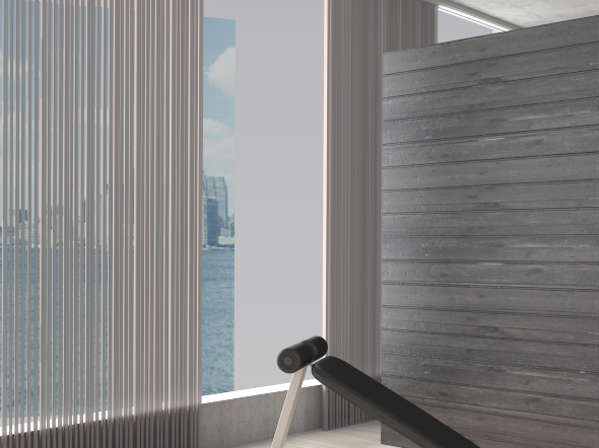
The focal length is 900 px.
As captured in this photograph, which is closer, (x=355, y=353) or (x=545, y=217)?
(x=545, y=217)

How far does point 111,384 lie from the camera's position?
4.19 meters

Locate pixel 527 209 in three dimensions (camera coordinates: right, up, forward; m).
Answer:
(1.10, 0.07, 4.29)

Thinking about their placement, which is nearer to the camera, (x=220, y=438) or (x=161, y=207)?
(x=161, y=207)

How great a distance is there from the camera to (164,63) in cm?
452

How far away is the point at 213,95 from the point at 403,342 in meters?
30.3

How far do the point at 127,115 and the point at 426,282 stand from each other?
173cm

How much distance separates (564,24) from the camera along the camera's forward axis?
4181 millimetres

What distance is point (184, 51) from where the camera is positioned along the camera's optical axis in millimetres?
4534

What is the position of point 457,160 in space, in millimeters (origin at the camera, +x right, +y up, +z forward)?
(808, 324, 4578)

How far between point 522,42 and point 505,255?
1.04 meters

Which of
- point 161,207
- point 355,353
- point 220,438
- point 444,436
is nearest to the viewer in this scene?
point 444,436

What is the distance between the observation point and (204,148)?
3423cm

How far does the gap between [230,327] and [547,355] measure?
100 ft

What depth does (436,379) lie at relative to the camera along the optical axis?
15.2 feet

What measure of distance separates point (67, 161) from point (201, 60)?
37.3 inches

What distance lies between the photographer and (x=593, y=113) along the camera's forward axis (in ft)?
13.3

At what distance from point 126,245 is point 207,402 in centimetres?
99

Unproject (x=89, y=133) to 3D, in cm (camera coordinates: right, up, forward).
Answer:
(-94, 41, 414)

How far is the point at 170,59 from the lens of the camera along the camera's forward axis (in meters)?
4.55

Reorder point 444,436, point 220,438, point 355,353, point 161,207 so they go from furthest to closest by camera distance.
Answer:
1. point 355,353
2. point 220,438
3. point 161,207
4. point 444,436

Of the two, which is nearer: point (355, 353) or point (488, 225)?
point (488, 225)

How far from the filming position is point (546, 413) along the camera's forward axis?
4.18 m
